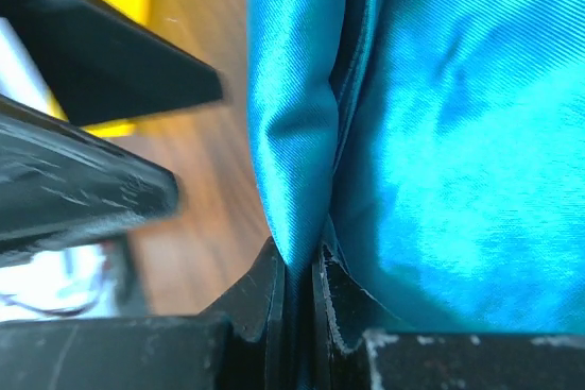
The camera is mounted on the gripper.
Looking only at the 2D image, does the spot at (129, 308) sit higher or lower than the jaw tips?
lower
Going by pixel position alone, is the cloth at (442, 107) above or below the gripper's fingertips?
above
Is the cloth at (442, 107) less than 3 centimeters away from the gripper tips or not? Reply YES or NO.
NO
